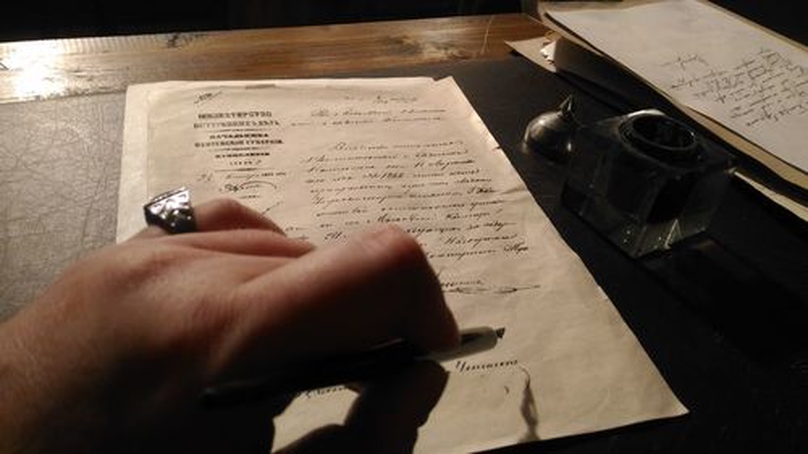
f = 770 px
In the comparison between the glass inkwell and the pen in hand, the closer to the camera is the pen in hand.
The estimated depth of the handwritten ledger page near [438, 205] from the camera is 0.471 meters.
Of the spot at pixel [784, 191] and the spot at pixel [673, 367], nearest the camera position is the spot at pixel [673, 367].
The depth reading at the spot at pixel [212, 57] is 0.630 meters.
